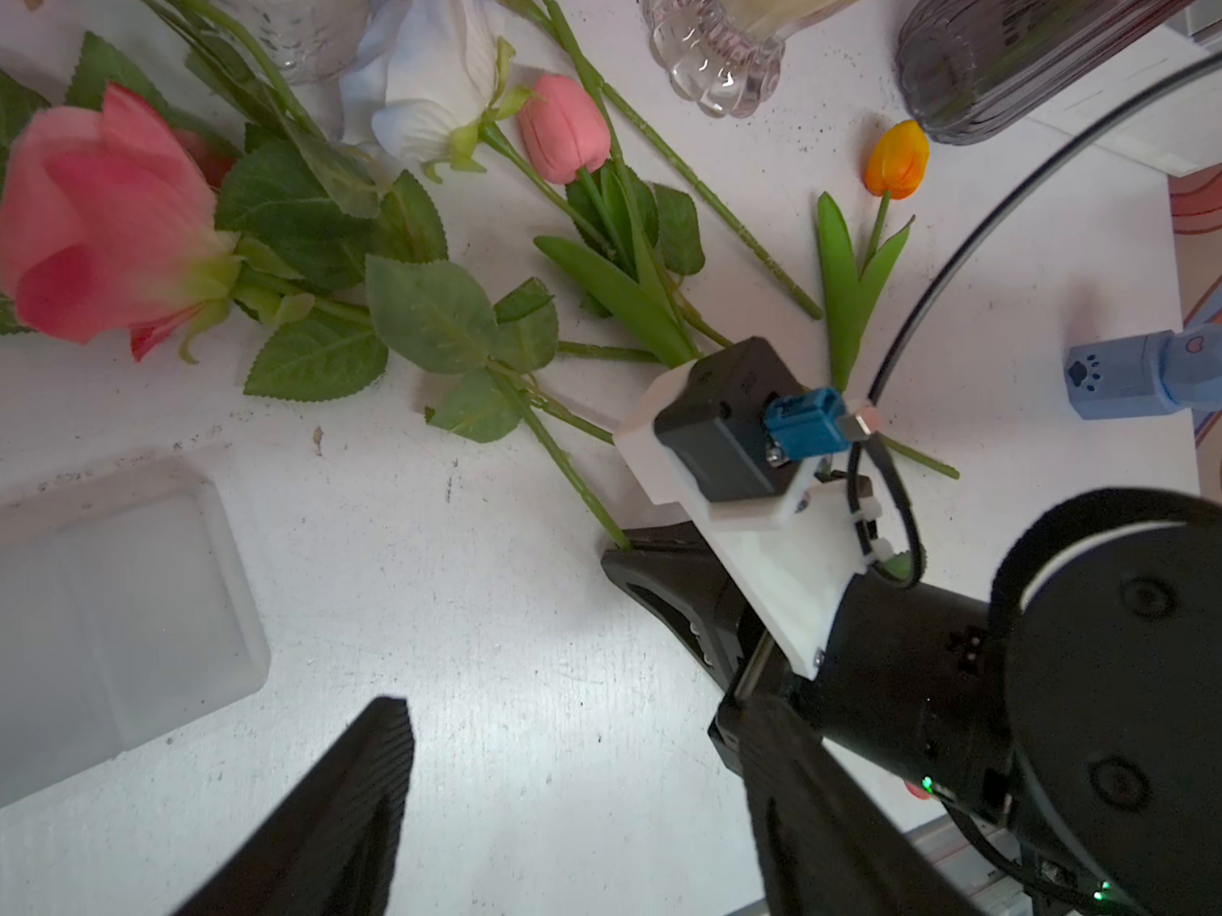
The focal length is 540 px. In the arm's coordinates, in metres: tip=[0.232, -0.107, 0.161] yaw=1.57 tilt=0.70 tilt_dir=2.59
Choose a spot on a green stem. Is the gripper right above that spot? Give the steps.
Green stem: pixel (507, 385)
Going straight down, the gripper lands at: (429, 588)
Error right in the image ~ 0.028 m
Error up in the image ~ 0.081 m
Image right, in the arm's axes = (cos(yaw), sin(yaw)) = (cos(1.57), sin(1.57)) = (0.001, 1.000)
Image up, in the arm's axes = (-sin(yaw), cos(yaw)) = (-1.000, 0.001)
Move = error right * image right + error up * image up = 0.028 * (0.001, 1.000) + 0.081 * (-1.000, 0.001) = (-0.081, 0.028) m
Target = tip + move = (0.232, -0.107) + (-0.081, 0.028) = (0.151, -0.079) m
Distance to move = sqrt((-0.081)**2 + 0.028**2) = 0.086 m
Lined up (within 0.02 m)? 0.086 >= 0.02, so no
